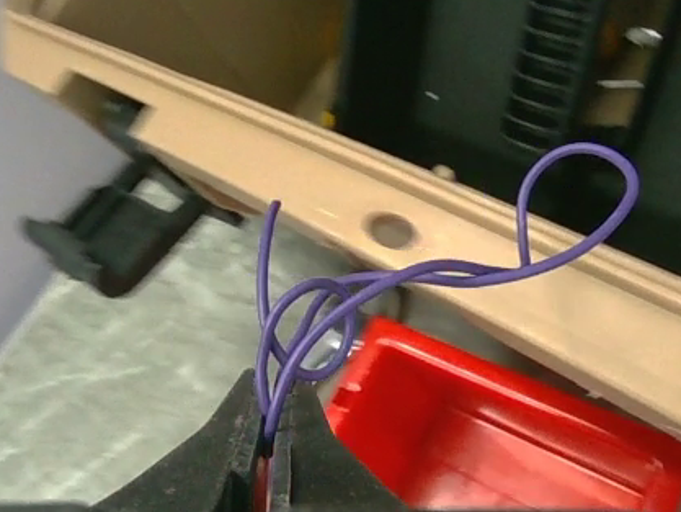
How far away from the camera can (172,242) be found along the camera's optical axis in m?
0.27

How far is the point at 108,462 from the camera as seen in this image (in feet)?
1.28

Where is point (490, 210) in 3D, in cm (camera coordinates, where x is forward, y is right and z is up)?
(17.0, 3.5, 1.0)

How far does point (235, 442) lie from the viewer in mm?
99

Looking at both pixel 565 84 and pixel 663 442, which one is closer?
pixel 663 442

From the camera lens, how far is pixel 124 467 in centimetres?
38.4

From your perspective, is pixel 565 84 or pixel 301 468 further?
pixel 565 84

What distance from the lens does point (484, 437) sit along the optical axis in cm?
31.7

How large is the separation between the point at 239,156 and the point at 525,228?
8.9 cm

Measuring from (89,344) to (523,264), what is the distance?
0.34m

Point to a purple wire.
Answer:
[312,303]

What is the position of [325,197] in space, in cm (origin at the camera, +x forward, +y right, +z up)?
(19.0, -0.4, 1.5)

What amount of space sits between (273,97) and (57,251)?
190 mm

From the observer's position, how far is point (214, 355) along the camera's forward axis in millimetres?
393

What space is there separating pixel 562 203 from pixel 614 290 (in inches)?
6.12

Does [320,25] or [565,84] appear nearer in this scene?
[565,84]

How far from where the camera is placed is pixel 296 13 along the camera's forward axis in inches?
15.79

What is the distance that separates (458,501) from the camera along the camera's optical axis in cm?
31.0
